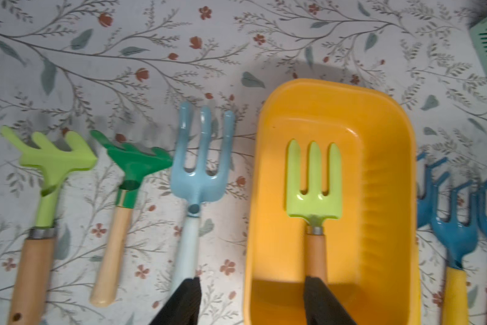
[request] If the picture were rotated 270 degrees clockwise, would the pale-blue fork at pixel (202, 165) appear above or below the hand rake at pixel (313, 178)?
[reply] Below
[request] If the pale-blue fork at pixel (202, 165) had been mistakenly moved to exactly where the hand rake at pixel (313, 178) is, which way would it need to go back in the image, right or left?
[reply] Left
